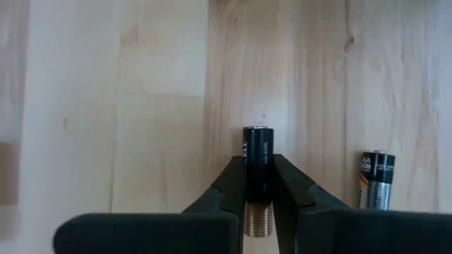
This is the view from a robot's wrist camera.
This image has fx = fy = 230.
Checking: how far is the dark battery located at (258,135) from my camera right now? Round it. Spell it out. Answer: four inches
